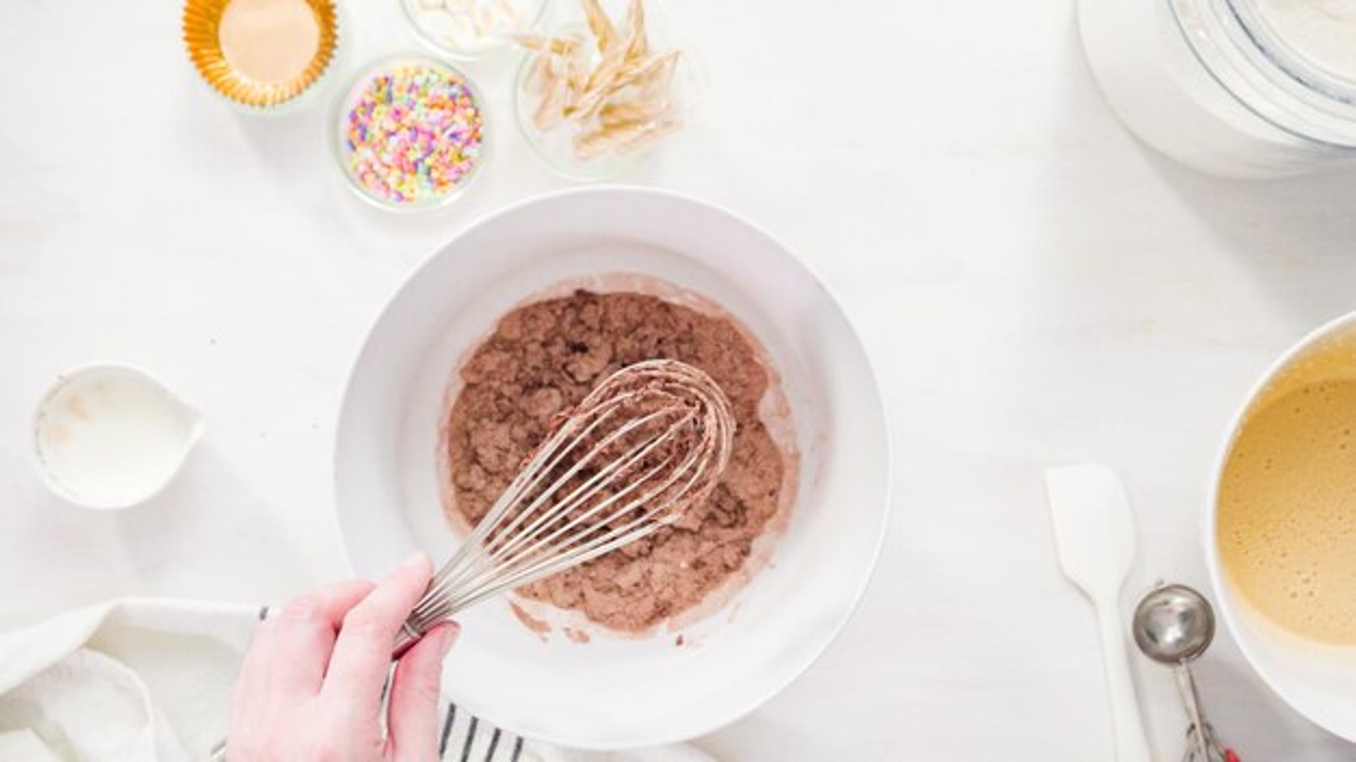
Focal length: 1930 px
estimated depth of the white bowl at (765,605) ... 89.7 cm
est. distance the glass bowl with sprinkles at (410,133) to the small glass bowl at (347,148) ... 3.0 cm
the metal whisk at (590,485) z-depth ... 85.2 cm
the metal whisk at (590,485) to the white bowl at (765,605) dist ... 10.8 cm
